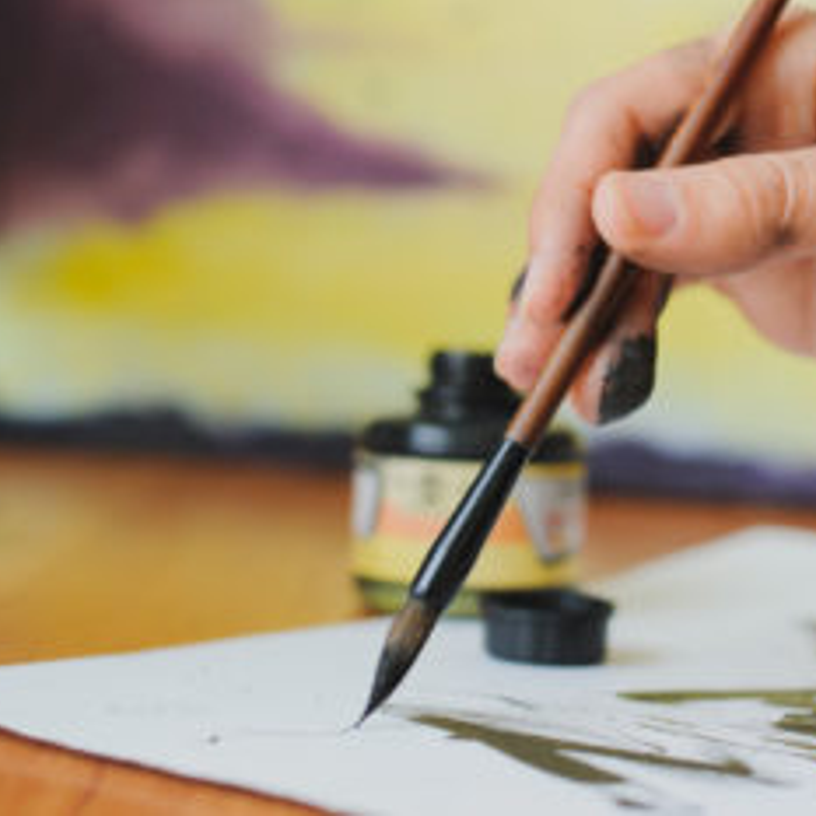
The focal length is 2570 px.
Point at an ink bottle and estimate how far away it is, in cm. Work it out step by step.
Pixel: (443, 474)
Endpoints: (355, 474), (586, 509)
Size in the image = √((586 − 355)² + (509 − 474)²) = 234 px
True size ≈ 5.6 cm
Depth = focal length × true size ÷ size in the image = 2570 × 5.6 ÷ 234 = 61.5 cm
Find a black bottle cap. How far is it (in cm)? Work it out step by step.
Pixel: (544, 625)
Endpoints: (481, 618), (604, 628)
Size in the image = √((604 − 481)² + (628 − 618)²) = 123 px
True size ≈ 2.6 cm
Depth = focal length × true size ÷ size in the image = 2570 × 2.6 ÷ 123 = 54.3 cm
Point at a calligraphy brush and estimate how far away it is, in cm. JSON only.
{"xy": [674, 155], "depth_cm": 55.2}
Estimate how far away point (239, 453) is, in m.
0.866
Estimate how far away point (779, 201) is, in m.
0.520
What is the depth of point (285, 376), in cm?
86.6
